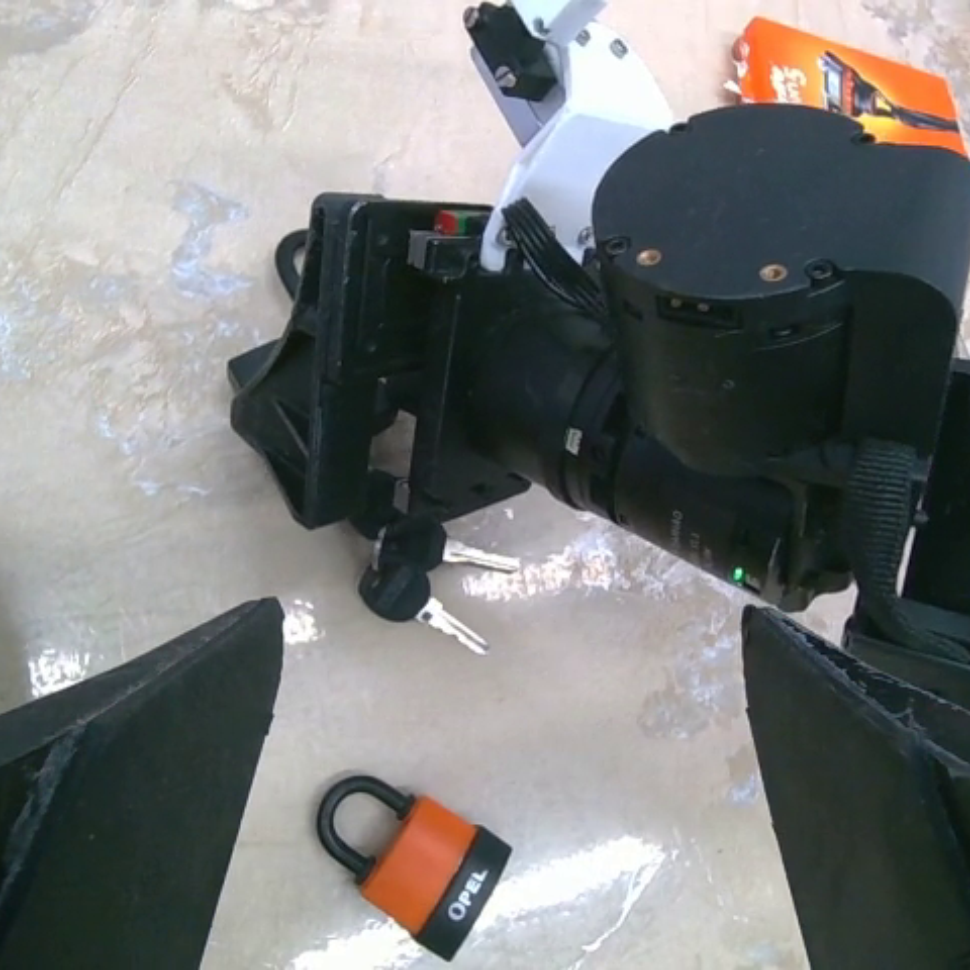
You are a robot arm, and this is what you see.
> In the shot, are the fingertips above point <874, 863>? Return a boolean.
True.
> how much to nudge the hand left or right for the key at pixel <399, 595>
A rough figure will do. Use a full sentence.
Measured sideways from the fingers, the position of the key at pixel <399, 595> is 2 inches to the left.
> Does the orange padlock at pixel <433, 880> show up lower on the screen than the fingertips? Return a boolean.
True.
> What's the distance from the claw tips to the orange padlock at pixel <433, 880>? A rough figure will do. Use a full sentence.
The distance separating the orange padlock at pixel <433, 880> from the fingertips is 7 inches.
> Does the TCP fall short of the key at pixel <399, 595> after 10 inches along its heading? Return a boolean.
False
